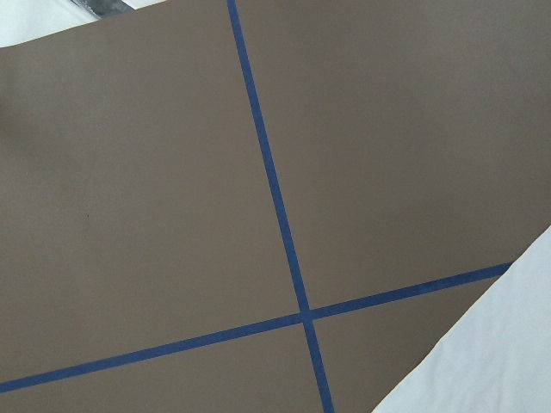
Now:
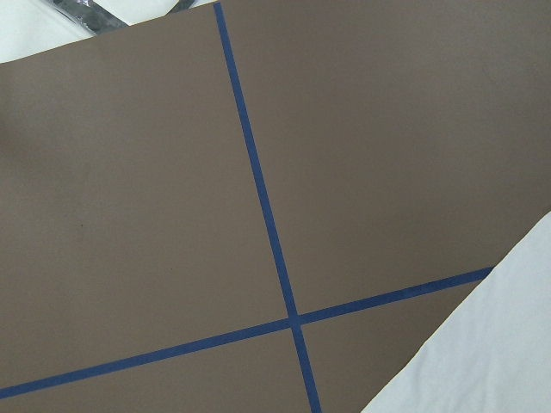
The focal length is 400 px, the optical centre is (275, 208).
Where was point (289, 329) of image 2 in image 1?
[301, 324]
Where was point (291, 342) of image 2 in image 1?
[303, 337]
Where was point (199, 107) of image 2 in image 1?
[208, 95]
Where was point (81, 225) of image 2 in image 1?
[87, 215]
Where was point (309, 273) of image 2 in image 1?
[322, 267]
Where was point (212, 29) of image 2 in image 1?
[222, 14]
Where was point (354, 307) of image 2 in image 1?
[367, 302]
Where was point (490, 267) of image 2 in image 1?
[509, 262]
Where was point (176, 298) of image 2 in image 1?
[185, 291]
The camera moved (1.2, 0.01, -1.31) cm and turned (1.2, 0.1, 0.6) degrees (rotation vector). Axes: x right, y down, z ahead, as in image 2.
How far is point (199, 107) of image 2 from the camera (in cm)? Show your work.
In image 1: (208, 95)
Lens distortion: small
Without the rotation = (208, 95) rotated by (-1.2, -0.1, -0.6) degrees = (207, 105)
Disparity in x = 207 − 199 = 8 px, too small to triangulate
Depth by eye ≈ 47.8 cm
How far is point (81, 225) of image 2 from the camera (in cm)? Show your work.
In image 1: (87, 215)
Lens distortion: small
Without the rotation = (87, 215) rotated by (-1.2, -0.1, -0.6) degrees = (86, 225)
Disparity in x = 86 − 81 = 5 px, too small to triangulate
Depth by eye ≈ 46.1 cm
